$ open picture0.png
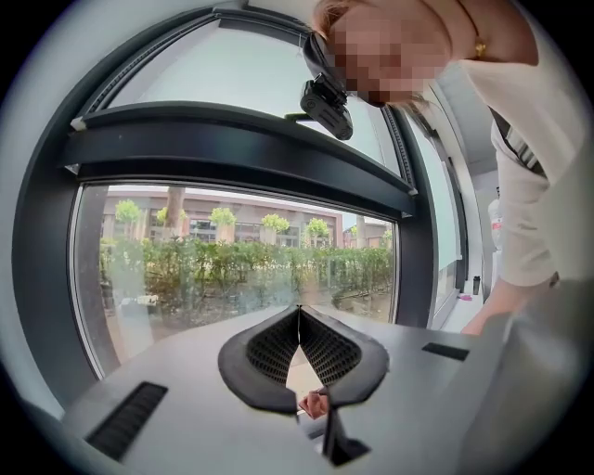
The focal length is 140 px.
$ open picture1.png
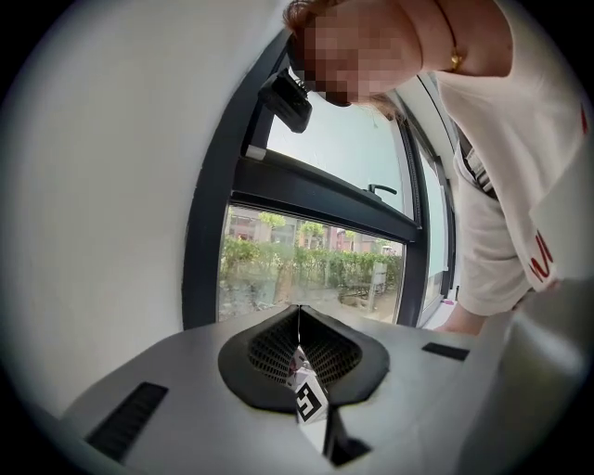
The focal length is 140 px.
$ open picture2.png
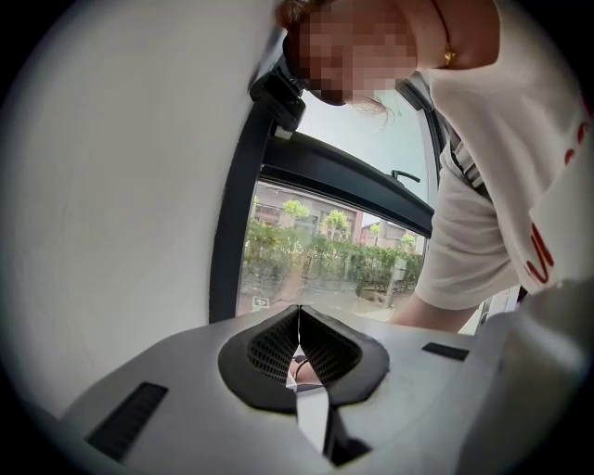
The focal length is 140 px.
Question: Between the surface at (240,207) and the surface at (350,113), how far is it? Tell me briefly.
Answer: About 0.508 meters, straight-line.

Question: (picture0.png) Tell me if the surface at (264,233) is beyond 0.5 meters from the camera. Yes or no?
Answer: No.

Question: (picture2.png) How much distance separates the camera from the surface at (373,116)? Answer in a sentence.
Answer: Its depth is about 0.421 meters.

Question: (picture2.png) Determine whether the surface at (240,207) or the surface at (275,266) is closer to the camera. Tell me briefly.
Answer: Should be the surface at (240,207).

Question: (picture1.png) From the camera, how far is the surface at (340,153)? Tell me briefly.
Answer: Approximately 0.434 meters.

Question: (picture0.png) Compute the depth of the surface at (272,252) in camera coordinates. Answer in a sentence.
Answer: It's about 0.277 meters away.

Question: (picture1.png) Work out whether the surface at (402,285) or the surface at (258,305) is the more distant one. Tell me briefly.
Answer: the surface at (402,285)

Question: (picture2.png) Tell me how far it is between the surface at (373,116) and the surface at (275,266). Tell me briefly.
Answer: 0.675 meters or so.

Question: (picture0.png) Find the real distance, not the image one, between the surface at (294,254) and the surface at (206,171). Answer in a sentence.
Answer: That's roughly 0.224 meters.

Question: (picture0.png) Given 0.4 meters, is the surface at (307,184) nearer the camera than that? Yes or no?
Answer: Yes.

